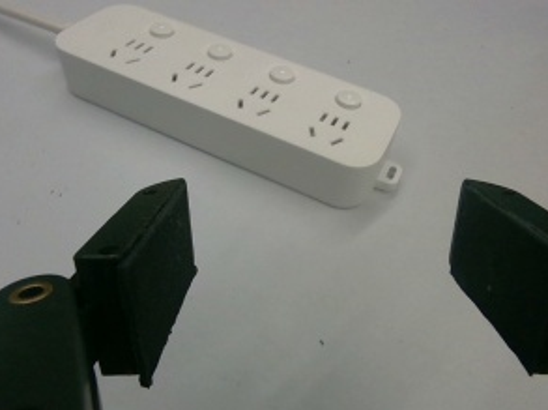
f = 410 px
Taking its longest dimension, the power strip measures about 8.4 in.
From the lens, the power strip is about 8.4 in away.
